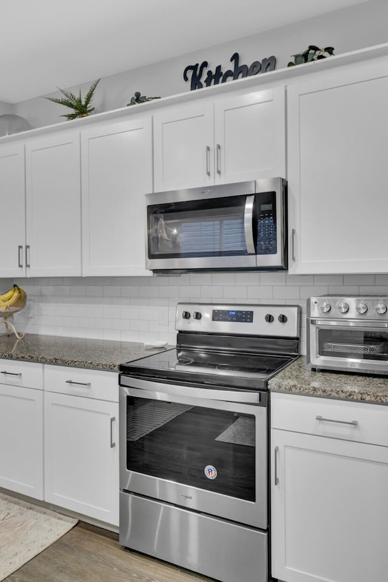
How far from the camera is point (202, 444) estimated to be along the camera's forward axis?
189 cm

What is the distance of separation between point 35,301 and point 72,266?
82cm

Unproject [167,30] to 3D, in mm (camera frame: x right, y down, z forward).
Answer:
(-150, -1486, 2441)

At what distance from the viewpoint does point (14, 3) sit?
219cm

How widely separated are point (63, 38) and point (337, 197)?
73.9 inches

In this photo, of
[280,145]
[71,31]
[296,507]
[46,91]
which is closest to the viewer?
[296,507]

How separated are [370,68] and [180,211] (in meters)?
1.08

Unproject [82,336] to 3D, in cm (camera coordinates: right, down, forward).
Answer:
(-80, 33, 309)

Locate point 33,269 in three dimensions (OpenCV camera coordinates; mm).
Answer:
(-1084, -143, 2883)

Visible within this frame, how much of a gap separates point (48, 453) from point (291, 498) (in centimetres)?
136

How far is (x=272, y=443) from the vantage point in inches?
68.6

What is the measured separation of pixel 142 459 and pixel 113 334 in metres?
1.09

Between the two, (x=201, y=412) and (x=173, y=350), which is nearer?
(x=201, y=412)

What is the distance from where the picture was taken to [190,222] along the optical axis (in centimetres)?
226

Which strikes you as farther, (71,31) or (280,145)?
(71,31)

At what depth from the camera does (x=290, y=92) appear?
2020 mm

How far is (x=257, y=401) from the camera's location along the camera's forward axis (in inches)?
68.7

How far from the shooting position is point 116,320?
294cm

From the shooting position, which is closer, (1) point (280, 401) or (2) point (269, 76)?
(1) point (280, 401)

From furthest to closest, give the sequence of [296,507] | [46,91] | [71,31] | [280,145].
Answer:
[46,91] > [71,31] > [280,145] > [296,507]

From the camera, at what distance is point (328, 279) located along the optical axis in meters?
2.26

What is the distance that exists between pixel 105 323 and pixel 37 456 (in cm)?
95

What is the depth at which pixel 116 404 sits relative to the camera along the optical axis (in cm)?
212
